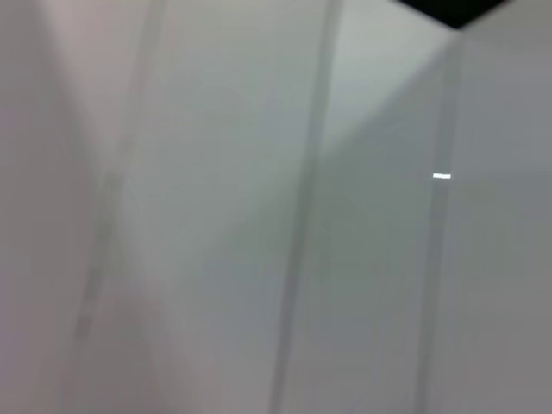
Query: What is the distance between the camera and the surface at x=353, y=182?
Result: Approx. 1.263 m.
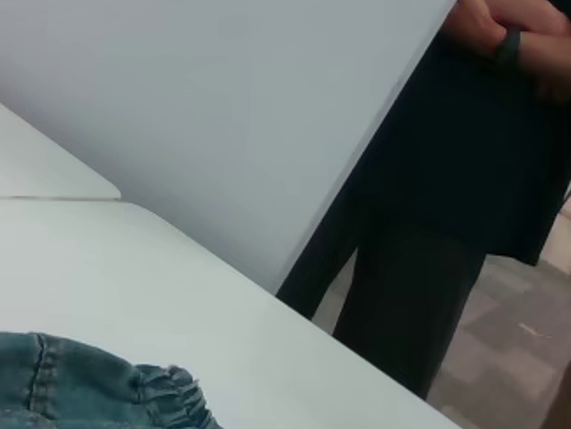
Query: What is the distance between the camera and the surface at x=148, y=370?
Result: Approx. 0.483 m.
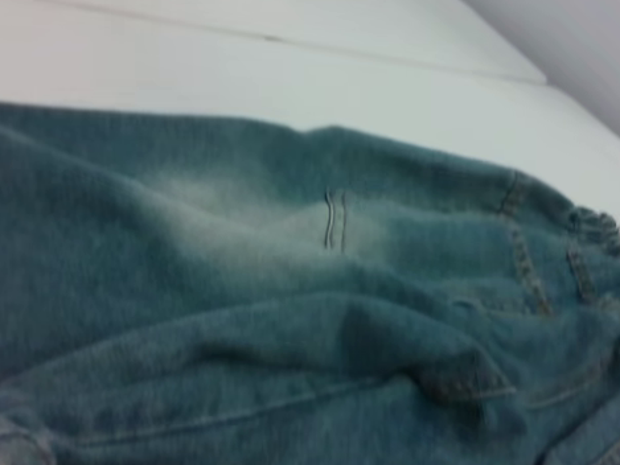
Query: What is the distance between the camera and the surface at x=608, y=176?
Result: Approx. 0.747 m.
